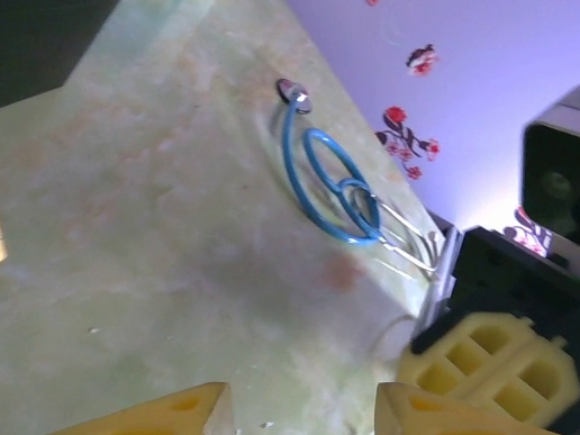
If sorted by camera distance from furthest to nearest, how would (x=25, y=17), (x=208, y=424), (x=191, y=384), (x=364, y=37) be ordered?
(x=364, y=37) → (x=191, y=384) → (x=25, y=17) → (x=208, y=424)

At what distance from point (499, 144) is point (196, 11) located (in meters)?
0.455

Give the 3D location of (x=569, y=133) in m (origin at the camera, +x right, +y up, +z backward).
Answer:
(0.076, 0.023, -0.118)

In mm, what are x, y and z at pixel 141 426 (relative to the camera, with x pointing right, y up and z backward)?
(-24, -34, -70)

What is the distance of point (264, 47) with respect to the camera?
19.40 inches

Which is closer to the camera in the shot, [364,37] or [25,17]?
[25,17]

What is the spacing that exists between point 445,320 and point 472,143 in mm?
564

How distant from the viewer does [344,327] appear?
0.337 m

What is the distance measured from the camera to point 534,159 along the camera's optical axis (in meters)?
0.134

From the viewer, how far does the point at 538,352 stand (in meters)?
0.131

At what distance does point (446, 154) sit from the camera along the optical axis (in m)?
0.668

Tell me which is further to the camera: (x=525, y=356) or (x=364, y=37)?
(x=364, y=37)

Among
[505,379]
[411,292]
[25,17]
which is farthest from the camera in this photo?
[411,292]

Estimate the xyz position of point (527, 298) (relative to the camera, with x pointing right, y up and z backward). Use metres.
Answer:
(0.085, -0.029, -0.155)

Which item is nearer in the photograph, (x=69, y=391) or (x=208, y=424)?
(x=208, y=424)

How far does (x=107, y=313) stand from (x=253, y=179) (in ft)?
0.563

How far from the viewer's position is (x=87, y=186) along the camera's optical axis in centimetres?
23.2

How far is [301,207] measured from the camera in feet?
1.253

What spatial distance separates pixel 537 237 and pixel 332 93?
0.379 m

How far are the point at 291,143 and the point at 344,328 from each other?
0.602ft

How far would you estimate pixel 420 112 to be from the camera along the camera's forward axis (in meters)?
0.664

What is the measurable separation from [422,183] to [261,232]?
44.6 cm

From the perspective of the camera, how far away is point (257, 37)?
494mm
